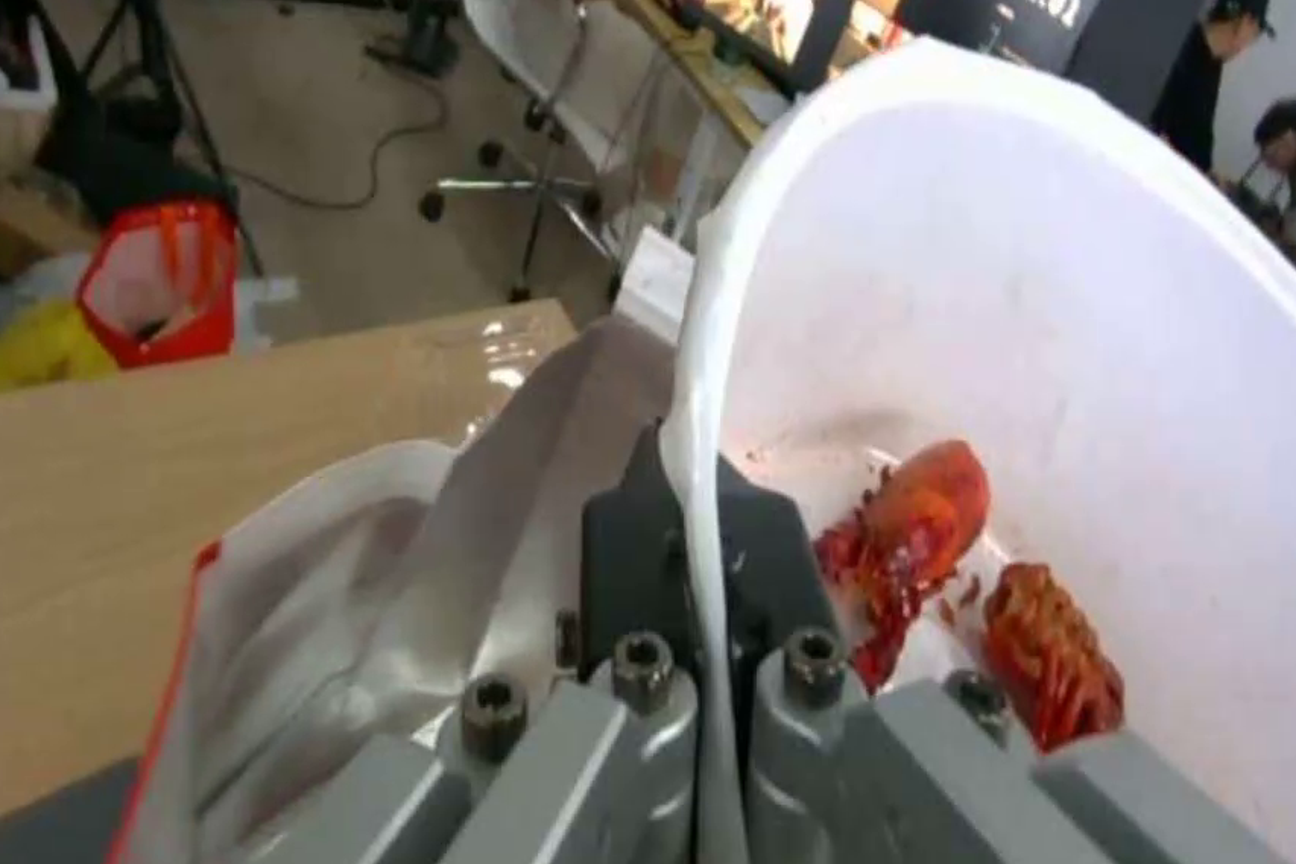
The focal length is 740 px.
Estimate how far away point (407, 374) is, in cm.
73.1
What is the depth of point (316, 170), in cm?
218.4
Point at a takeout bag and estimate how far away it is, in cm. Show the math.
Location: (157, 304)
Endpoints: (78, 297), (234, 272)
Size in the image = sqrt((234 - 78)^2 + (297 - 272)^2) = 158 px
Physical size ≈ 30.4 cm
Depth = focal length * physical size / size in the image = 740 * 30.4 / 158 = 142.4 cm
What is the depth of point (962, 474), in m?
0.198
